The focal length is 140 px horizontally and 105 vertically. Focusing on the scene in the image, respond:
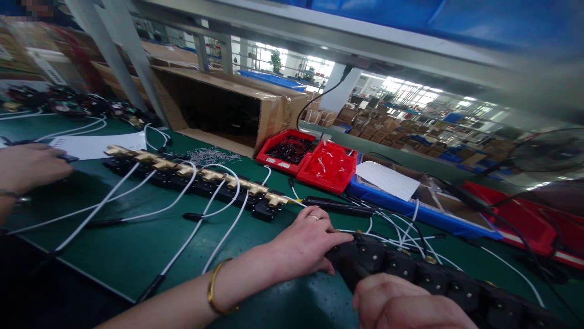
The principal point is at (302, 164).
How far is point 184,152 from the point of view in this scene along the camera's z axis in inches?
18.57

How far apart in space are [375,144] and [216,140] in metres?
1.08

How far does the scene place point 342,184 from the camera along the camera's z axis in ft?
1.42

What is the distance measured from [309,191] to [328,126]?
97.44 inches

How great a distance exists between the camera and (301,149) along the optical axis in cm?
55.1

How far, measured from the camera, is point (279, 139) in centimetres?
52.4

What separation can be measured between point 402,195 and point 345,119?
12.253ft

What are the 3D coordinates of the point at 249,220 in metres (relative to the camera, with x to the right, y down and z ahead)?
(-0.119, 0.167, 0.324)

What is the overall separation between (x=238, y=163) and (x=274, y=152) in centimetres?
13.3

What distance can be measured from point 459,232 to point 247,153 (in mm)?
763

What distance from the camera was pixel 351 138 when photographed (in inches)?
41.87

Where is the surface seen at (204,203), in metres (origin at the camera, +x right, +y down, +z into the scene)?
(-0.234, 0.124, 0.340)

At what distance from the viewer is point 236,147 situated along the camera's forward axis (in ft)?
1.85

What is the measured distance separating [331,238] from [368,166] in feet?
1.37

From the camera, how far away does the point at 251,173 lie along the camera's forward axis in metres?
0.42

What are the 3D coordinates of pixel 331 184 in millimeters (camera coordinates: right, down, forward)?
(90, 80, 440)

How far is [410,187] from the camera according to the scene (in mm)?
462

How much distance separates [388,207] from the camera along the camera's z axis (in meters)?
0.46
